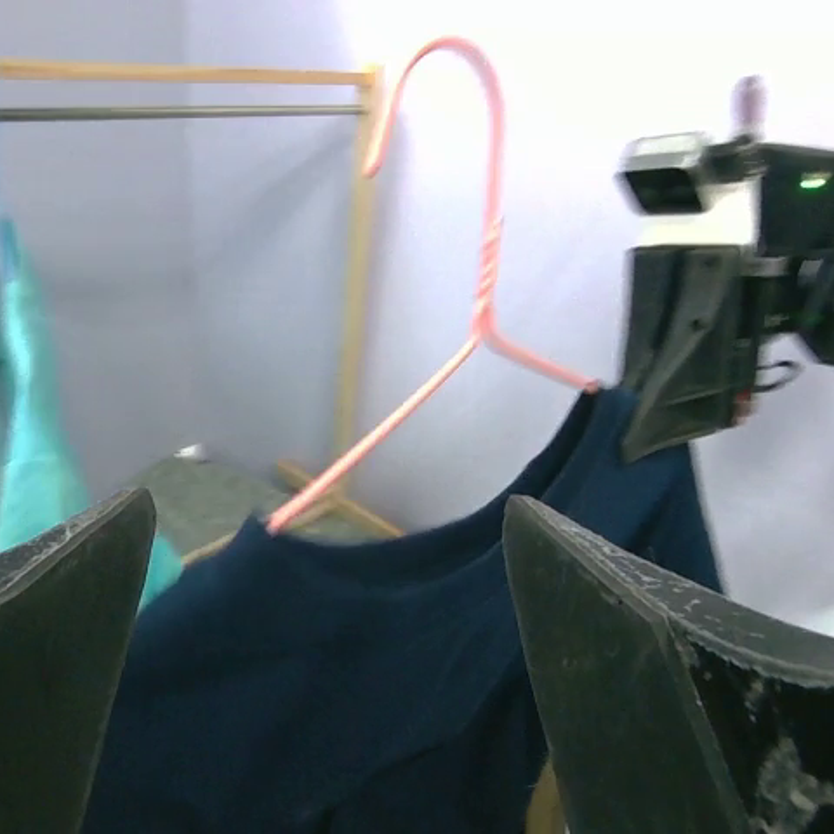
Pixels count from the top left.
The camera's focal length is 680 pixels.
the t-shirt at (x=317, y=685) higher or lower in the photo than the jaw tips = lower
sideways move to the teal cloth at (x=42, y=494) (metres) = 0.176 left
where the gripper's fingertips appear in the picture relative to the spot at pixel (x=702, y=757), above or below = above
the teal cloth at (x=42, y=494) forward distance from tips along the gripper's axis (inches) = 5.7
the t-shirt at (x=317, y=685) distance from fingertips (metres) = 0.133
